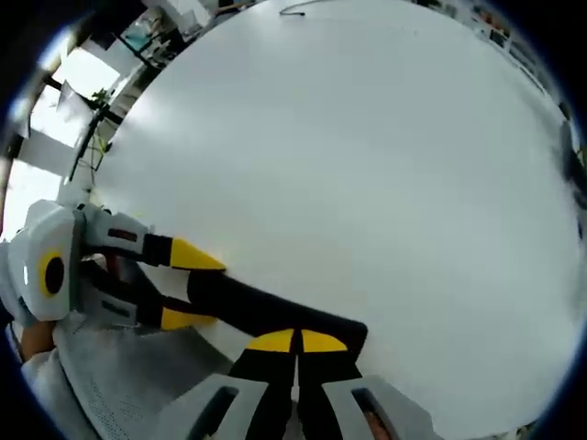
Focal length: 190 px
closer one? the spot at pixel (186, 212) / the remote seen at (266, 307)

The remote seen at (266, 307).

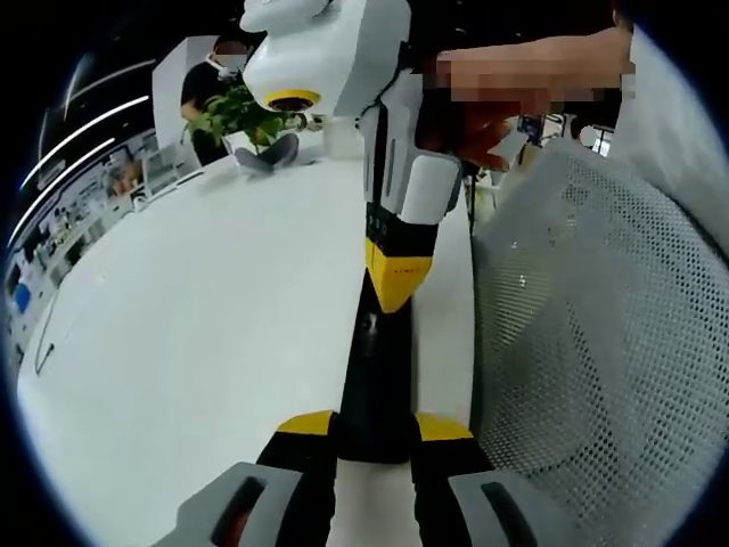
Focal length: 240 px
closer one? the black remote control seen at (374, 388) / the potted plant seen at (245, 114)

The black remote control.

